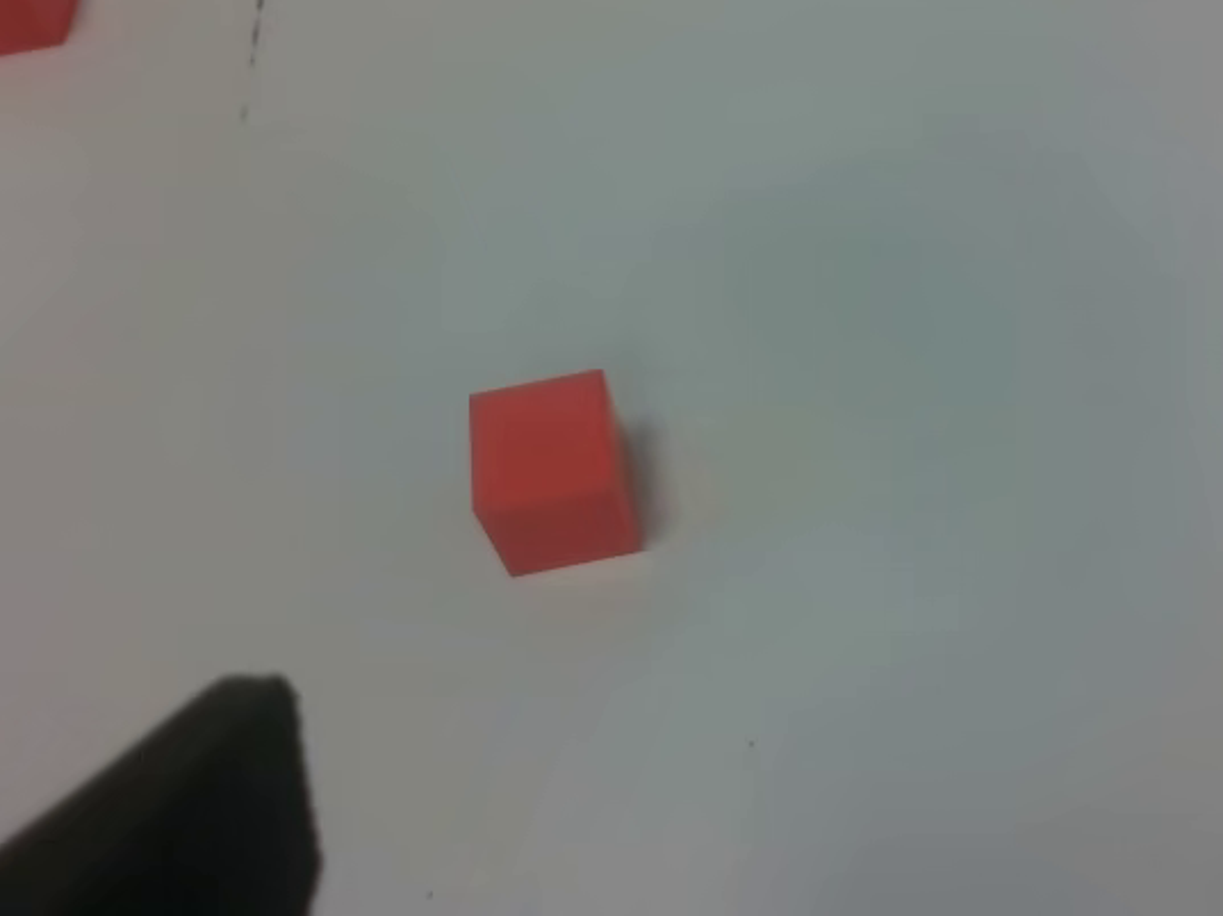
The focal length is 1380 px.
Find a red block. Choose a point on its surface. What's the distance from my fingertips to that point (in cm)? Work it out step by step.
Where the fingertips would meet: pixel (757, 716), depth ≈ 12.0 cm
Red block: pixel (550, 470), depth ≈ 37.3 cm
Ahead = object depth - fingertip depth = 37.3 - 12.0 = 25.3 cm
Right of the fingertips ≈ -5.1 cm
Down from the fingertips ≈ -0.3 cm
Distance = √(ahead² + right² + down²) = √(25.3² + (-5.1)² + (-0.3)²) = 25.8 cm
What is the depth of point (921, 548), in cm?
39.7
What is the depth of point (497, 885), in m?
0.350
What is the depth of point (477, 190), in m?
0.510
